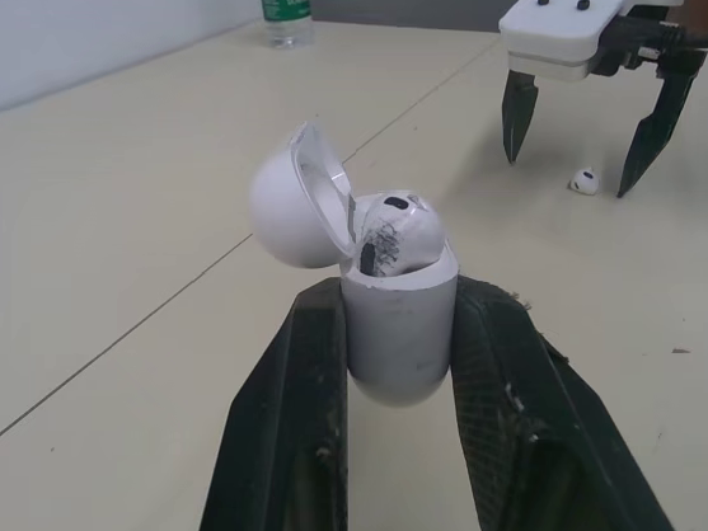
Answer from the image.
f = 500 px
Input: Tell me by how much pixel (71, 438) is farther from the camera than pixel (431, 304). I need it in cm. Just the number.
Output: 13.3
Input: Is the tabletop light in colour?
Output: Yes, it is.
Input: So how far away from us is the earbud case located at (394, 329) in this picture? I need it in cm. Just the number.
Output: 8.0
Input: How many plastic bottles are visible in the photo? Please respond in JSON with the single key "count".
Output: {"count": 1}
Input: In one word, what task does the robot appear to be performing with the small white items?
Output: Packing
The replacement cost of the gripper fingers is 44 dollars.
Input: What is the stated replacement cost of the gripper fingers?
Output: 44 dollars
